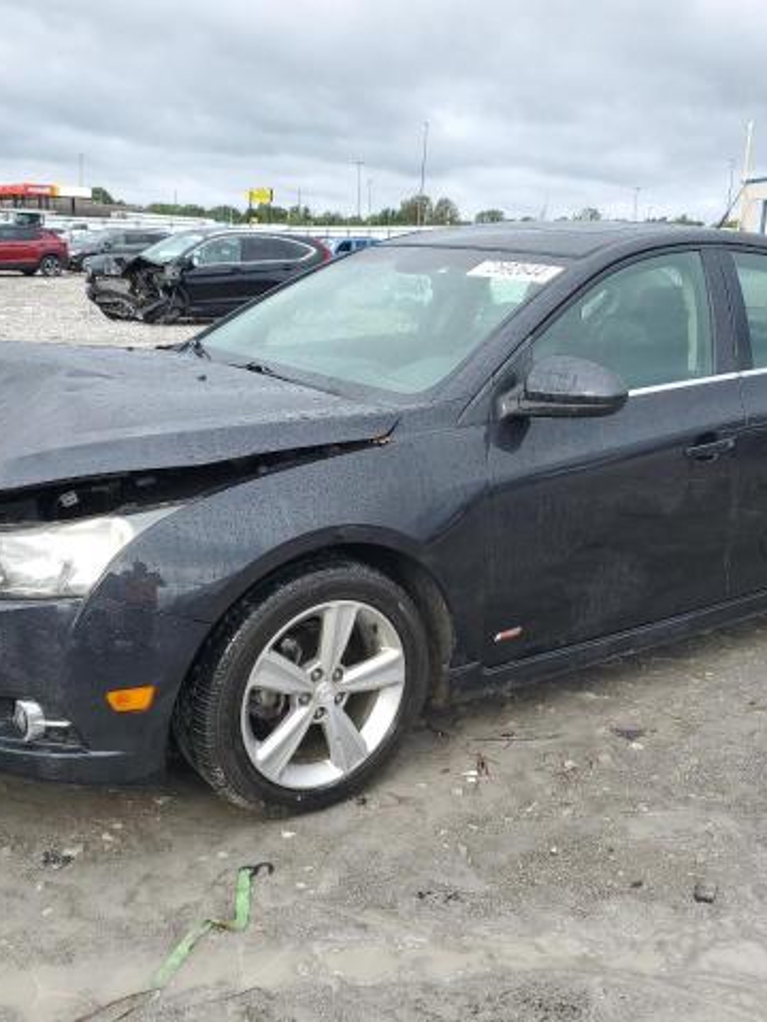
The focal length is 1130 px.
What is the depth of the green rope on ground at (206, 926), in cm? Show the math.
Edges: (266, 861), (160, 988)
Physical size ≈ 39.1 cm
Size in pixels = √((266 - 160)² + (988 - 861)²) = 165 px
Distance = focal length · physical size / size in pixels = 1130 · 39.1 / 165 = 267.8 cm
